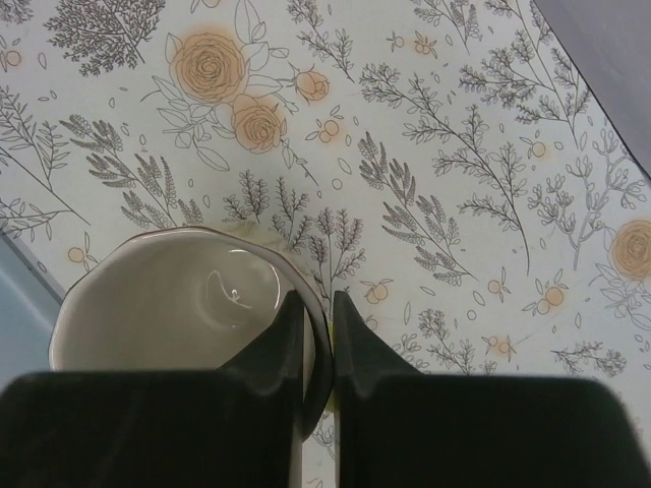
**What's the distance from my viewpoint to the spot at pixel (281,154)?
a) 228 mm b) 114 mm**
a

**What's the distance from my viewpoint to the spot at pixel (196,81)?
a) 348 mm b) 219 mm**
b

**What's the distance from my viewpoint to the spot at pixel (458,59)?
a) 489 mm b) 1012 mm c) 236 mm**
c

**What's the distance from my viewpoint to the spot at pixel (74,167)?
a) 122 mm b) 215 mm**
b

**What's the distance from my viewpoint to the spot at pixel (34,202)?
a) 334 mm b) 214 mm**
b

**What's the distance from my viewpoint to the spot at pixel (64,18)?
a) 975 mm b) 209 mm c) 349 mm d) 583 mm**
b

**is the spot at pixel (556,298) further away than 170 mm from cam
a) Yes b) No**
a

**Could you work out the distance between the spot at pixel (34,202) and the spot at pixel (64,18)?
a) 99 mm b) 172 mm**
a

